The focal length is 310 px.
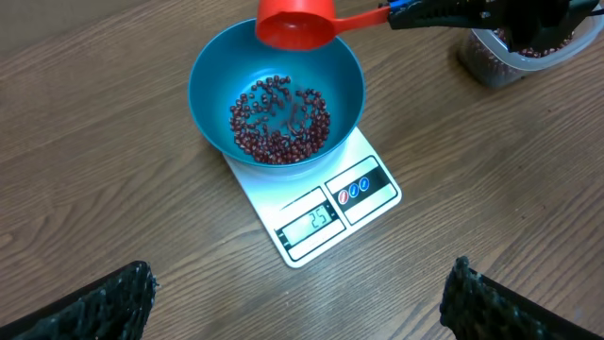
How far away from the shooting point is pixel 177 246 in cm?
33.4

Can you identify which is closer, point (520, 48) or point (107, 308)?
point (107, 308)

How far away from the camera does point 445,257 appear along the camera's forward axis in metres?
0.341

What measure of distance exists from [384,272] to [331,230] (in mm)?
74

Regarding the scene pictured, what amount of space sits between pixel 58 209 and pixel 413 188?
16.16 inches

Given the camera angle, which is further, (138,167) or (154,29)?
(154,29)

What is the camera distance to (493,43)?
1.175ft

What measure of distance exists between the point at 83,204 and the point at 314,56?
311 millimetres

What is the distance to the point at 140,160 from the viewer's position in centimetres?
36.6

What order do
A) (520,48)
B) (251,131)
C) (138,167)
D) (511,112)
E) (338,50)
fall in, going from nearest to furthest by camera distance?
(520,48), (338,50), (251,131), (138,167), (511,112)

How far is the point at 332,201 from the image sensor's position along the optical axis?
338 mm

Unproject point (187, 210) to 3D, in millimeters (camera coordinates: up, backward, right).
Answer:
(-45, -348, -132)

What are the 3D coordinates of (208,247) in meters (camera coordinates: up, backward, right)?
(-0.084, -0.334, -0.104)

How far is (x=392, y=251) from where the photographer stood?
13.41 inches

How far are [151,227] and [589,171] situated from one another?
53.6cm

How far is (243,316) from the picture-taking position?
312 mm

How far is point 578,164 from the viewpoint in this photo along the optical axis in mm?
386

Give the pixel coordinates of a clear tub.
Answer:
(524, 62)
